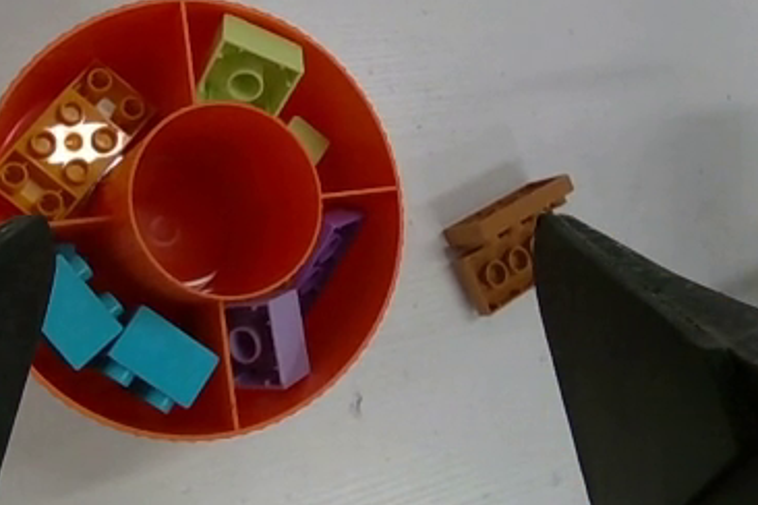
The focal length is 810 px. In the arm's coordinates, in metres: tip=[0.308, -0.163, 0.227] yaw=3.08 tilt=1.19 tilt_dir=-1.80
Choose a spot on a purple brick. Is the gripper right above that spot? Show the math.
Purple brick: at (342, 224)
Spot straight below the gripper: (159, 284)
Gap right in the image ≈ 0.072 m
Gap up in the image ≈ 0.028 m
Image right, in the arm's axes = (cos(yaw), sin(yaw)) = (cos(3.08), sin(3.08)) = (-0.998, 0.062)
Image up, in the arm's axes = (-sin(yaw), cos(yaw)) = (-0.062, -0.998)
Move = gap right * image right + gap up * image up = 0.072 * (-0.998, 0.062) + 0.028 * (-0.062, -0.998) = (-0.074, -0.023) m
Target = tip + move = (0.308, -0.163) + (-0.074, -0.023) = (0.234, -0.186) m
Distance to move = sqrt((-0.074)^2 + (-0.023)^2) = 0.077 m
Lined up (within 0.02 m)? 0.077 >= 0.02, so no
